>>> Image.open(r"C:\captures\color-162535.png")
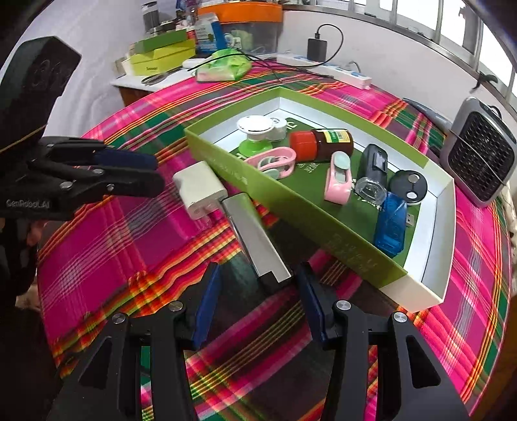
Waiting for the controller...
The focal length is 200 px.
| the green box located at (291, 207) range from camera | 127 mm |
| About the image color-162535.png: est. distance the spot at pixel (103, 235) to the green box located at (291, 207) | 167 mm |
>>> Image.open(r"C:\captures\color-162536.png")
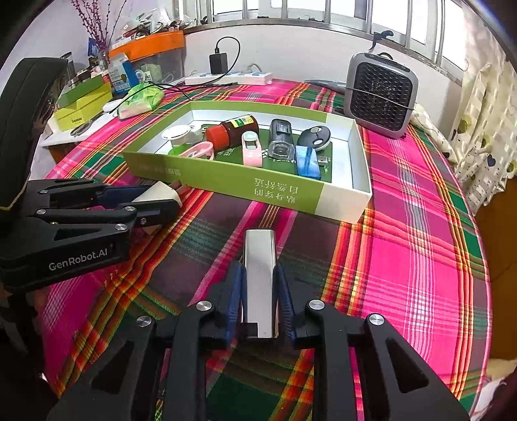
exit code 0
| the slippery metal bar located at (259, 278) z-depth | 109 mm |
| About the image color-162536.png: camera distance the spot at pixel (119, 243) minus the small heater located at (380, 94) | -136 mm |
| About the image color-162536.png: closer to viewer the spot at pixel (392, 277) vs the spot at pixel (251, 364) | the spot at pixel (251, 364) |
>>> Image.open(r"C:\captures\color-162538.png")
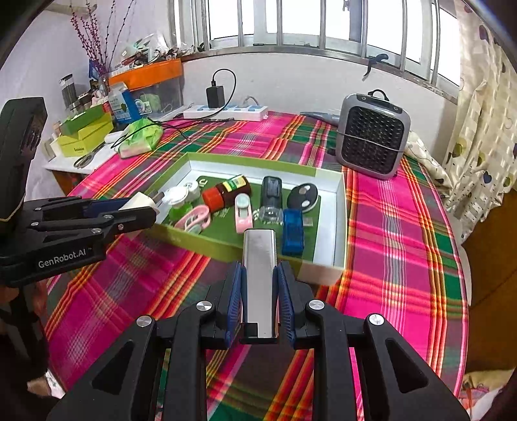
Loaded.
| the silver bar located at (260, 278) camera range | 113 mm |
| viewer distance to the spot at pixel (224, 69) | 560 mm |
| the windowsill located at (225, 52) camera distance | 525 mm |
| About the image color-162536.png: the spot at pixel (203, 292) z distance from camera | 119 mm |
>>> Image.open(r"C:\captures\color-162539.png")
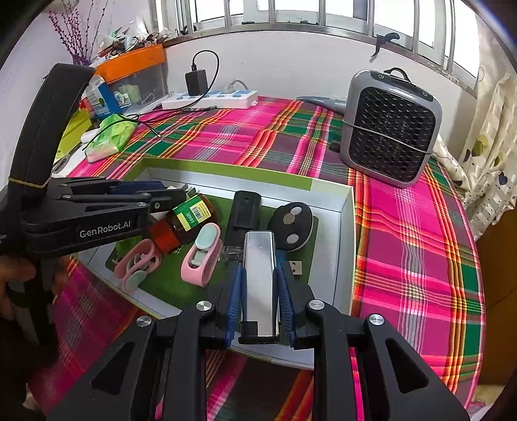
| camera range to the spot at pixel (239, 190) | 181 mm |
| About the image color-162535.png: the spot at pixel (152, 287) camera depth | 120 mm |
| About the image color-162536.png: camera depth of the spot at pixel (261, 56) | 523 mm |
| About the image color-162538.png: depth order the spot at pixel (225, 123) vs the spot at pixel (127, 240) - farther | the spot at pixel (225, 123) |
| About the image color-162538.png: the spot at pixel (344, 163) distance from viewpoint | 310 mm |
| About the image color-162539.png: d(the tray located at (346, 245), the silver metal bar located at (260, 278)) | 77 mm |
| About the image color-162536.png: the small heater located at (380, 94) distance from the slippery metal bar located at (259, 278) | 309 mm |
